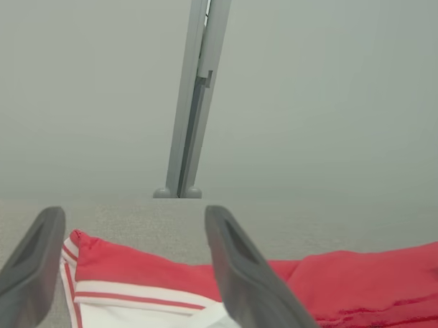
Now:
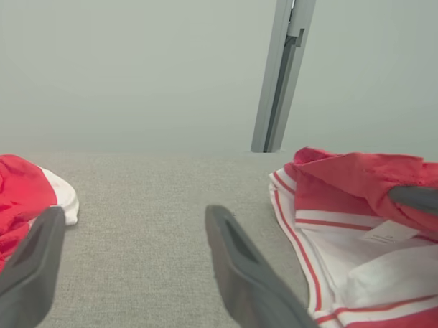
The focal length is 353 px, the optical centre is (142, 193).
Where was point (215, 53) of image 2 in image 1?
[126, 89]
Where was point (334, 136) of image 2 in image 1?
[244, 172]
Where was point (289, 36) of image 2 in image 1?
[199, 77]
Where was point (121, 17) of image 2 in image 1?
[26, 48]
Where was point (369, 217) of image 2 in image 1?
hidden
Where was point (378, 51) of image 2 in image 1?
[281, 93]
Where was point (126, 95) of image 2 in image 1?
[34, 129]
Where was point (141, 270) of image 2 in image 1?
out of view
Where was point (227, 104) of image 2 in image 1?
[140, 140]
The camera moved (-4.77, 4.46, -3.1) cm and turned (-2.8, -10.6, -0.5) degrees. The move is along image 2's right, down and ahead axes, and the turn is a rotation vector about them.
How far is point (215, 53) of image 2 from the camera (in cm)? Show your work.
Match in image 1: (126, 89)
Lens distortion: small
With the camera's turn undone = (126, 89) rotated by (2.8, 10.6, 0.5) degrees = (193, 69)
Parallax in x = 193 - 215 = -22 px
Pixels from centre = 193 - 142 = 51 px
Depth = (focal length · move right - pixels from centre · move ahead) / parallax = (353 · (-4.77) - 51 · (-3.1)) / (-22) = (-1683.81 - (-158.1)) / (-22) = -1525.71 / (-22) = 69.4 cm
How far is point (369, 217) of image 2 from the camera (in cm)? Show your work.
Match in image 1: hidden, so can't triangulate
Estimated depth ≈ 27.1 cm
